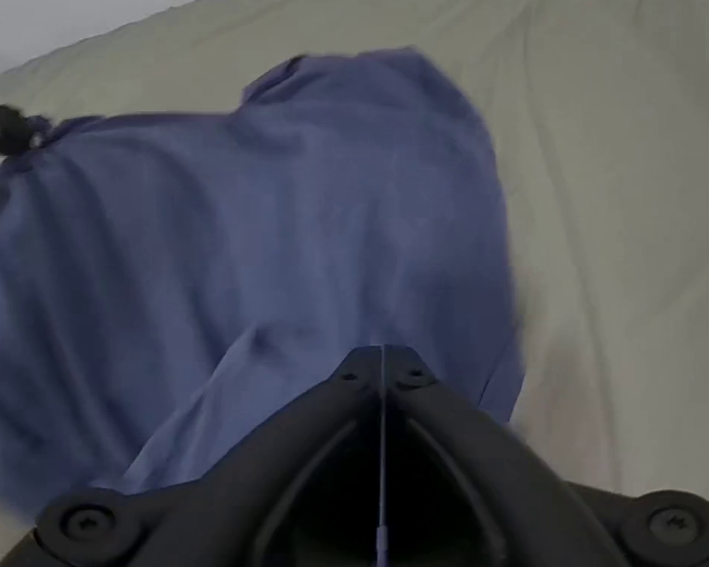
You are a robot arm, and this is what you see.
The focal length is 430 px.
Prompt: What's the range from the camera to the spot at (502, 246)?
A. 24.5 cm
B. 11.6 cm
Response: A. 24.5 cm

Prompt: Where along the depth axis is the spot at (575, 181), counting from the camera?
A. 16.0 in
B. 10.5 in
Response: B. 10.5 in

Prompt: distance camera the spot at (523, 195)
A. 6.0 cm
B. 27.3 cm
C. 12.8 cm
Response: B. 27.3 cm

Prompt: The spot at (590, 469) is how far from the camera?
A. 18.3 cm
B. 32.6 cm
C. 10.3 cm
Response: A. 18.3 cm

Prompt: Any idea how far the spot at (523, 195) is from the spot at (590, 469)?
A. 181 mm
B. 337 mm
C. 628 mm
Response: A. 181 mm

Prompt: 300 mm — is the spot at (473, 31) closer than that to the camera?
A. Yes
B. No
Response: B. No

